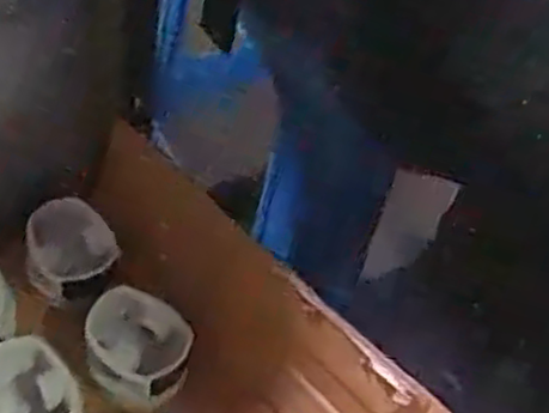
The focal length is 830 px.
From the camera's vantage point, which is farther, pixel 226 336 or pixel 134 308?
pixel 226 336

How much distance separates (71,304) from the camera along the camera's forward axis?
2.066 feet

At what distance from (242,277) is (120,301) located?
112 mm

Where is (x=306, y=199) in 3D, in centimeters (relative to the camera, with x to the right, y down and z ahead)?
(2.2, -0.5, 58.3)

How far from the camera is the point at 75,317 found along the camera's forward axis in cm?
62.7

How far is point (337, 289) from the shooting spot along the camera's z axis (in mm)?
588

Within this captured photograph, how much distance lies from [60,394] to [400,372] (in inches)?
8.94

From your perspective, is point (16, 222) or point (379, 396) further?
point (16, 222)

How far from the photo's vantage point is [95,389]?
1.972ft

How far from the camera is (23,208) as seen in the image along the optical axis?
64.3 centimetres

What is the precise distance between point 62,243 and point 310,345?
205 mm

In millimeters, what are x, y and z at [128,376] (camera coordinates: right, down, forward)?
(-102, 118, 581)

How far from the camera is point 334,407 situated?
24.36 inches

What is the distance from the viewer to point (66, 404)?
562mm

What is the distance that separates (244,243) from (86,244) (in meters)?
0.128

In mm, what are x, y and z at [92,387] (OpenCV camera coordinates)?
(-131, 131, 602)

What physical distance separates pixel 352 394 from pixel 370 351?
0.051 meters

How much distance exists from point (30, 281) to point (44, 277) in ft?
0.043

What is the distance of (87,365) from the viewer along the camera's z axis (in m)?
0.609

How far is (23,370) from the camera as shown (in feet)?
1.959

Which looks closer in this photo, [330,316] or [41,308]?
[330,316]
